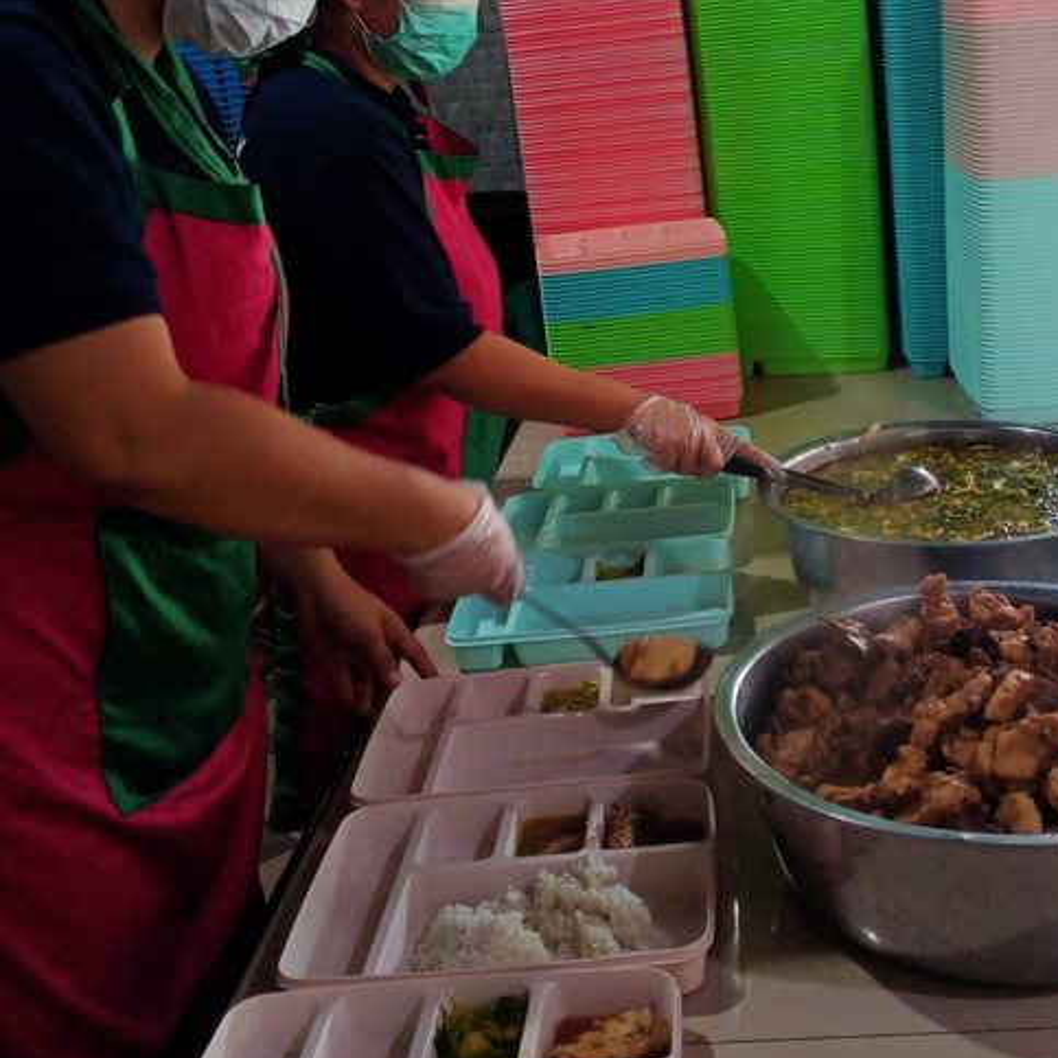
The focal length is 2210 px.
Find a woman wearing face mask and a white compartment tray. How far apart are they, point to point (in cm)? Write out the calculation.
Woman wearing face mask: pixel (399, 239), depth ≈ 197.7 cm
White compartment tray: pixel (485, 864), depth ≈ 157.8 cm
Offset in the image plane ≈ 49.8 cm
Depth offset = 197.7 − 157.8 = 39.9 cm
Total distance = √(offset in the image plane² + depth offset²) = √(49.8² + 39.9²) = 63.8 cm
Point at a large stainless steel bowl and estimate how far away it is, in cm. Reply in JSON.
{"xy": [1015, 875], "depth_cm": 141.0}
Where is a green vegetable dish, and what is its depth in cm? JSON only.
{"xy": [964, 496], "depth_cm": 206.4}
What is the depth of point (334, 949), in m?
1.568
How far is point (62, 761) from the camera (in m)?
1.650
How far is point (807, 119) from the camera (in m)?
2.834
